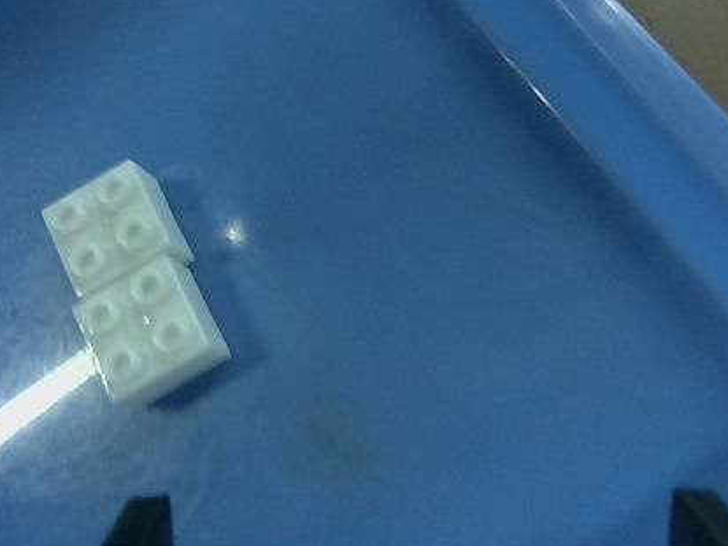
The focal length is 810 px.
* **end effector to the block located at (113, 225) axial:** 8.6 centimeters
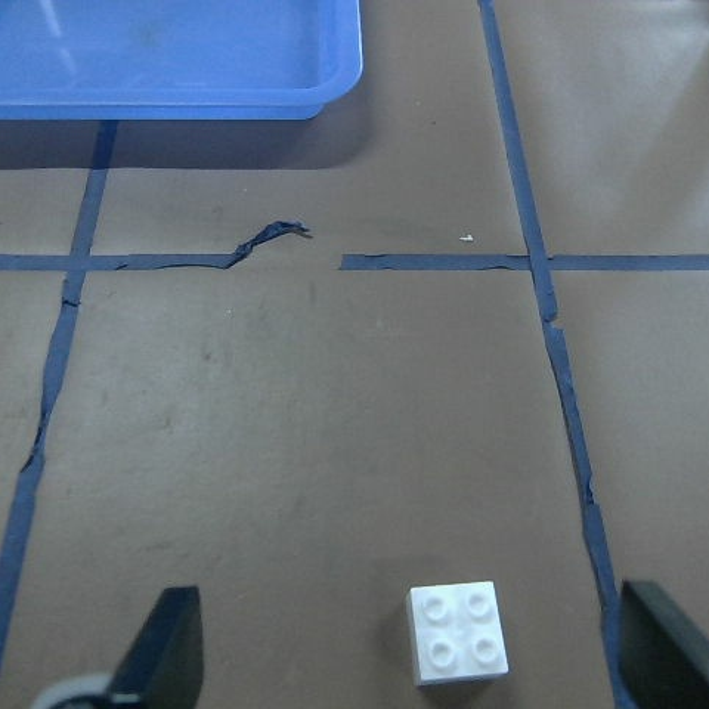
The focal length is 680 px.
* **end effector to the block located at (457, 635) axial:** 8.3 centimeters
